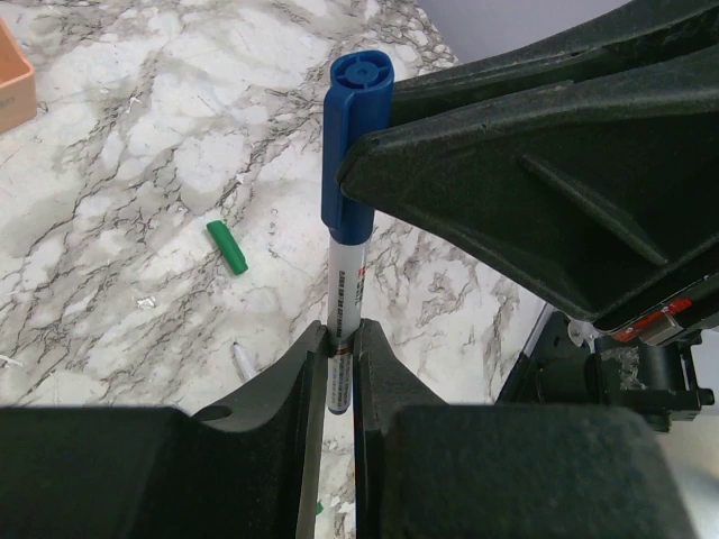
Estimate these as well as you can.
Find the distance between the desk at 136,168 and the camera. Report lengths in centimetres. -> Maybe 30.4 centimetres.
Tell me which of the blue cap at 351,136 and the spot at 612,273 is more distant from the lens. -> the spot at 612,273
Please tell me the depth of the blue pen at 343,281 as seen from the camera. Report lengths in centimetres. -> That's 12.6 centimetres.
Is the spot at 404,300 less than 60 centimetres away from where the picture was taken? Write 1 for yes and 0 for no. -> 1
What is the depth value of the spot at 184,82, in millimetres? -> It's about 344 millimetres away.
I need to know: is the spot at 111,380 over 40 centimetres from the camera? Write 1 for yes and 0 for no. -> 0
